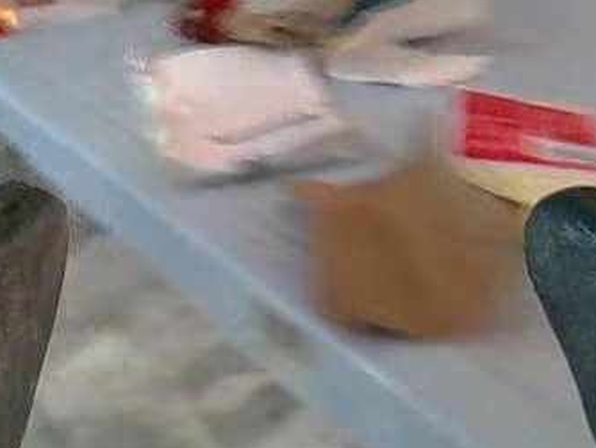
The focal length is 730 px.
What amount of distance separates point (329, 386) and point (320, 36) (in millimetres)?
277

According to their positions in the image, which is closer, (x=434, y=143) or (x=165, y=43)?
(x=434, y=143)

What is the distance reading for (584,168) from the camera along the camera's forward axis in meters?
0.325

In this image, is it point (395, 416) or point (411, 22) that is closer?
point (395, 416)

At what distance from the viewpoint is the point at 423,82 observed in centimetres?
44.5

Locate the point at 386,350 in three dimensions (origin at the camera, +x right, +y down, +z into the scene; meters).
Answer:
(0.029, 0.042, 0.248)

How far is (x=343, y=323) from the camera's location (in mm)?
258

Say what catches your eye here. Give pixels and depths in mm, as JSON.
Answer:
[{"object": "brown scrap", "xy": [407, 245], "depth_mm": 281}]

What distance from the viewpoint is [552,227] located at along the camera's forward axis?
10.0cm

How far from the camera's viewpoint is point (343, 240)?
28.7cm

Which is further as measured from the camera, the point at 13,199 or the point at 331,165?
the point at 331,165

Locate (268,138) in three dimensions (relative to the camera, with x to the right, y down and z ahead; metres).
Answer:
(-0.016, -0.044, 0.372)

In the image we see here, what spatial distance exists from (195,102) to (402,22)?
0.161 meters

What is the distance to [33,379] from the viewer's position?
8.9 cm

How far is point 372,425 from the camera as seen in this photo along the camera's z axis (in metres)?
0.247

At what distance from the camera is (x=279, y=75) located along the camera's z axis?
17.37 inches

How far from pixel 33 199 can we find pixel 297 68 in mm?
373
